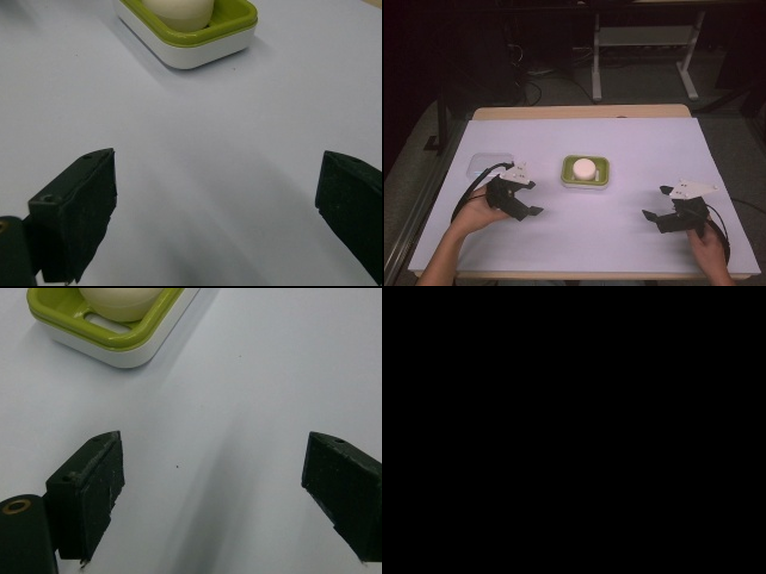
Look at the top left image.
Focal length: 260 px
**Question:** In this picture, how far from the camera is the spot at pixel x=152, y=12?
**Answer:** It's roughly 8.7 inches from the lens.

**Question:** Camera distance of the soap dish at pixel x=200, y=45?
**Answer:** That's 7.9 inches.

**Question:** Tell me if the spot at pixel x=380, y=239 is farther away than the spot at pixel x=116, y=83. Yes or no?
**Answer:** no

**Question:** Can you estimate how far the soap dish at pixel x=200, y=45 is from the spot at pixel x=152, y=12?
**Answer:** Approximately 2.3 inches.

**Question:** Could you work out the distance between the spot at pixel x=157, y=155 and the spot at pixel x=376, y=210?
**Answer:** Around 4.9 inches, point to point.

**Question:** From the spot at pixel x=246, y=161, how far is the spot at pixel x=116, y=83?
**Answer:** Estimated: 4.7 inches.

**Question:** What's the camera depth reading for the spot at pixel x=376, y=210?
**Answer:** Around 2.7 inches.

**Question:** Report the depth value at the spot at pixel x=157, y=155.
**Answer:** It's 6.7 inches away.

